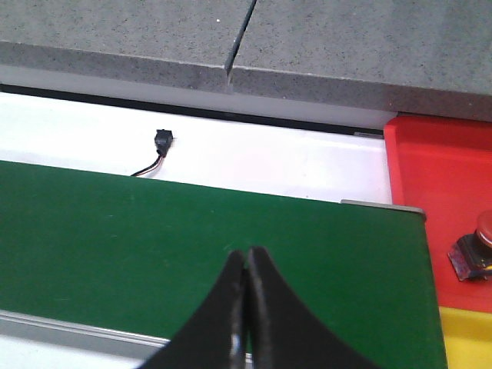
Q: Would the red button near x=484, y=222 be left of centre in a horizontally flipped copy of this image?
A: yes
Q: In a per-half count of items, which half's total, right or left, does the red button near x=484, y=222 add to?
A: right
